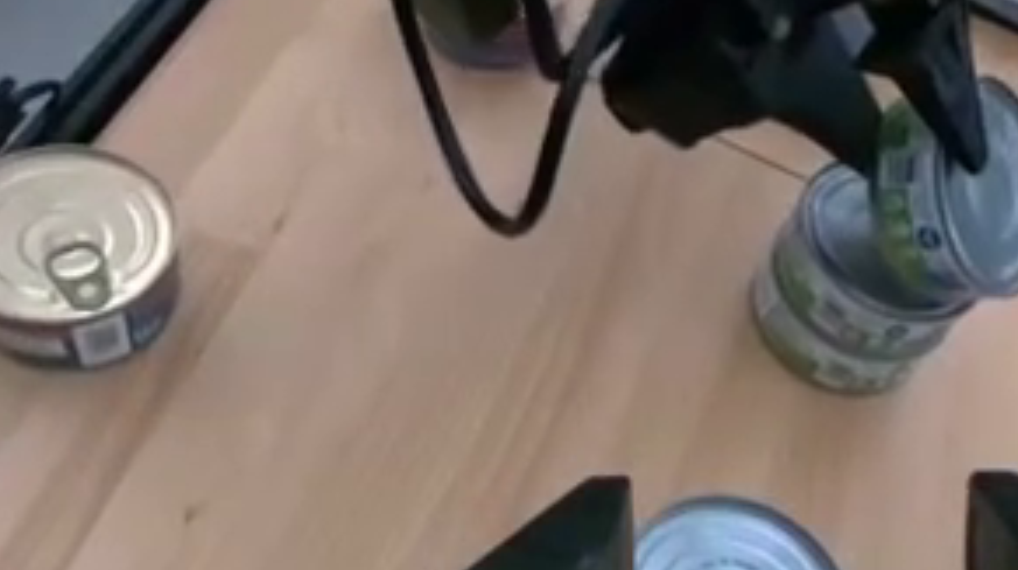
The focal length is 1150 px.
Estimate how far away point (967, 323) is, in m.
0.608
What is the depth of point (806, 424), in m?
0.543
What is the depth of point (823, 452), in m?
0.538
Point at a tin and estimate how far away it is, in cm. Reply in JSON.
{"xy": [54, 229], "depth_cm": 44.8}
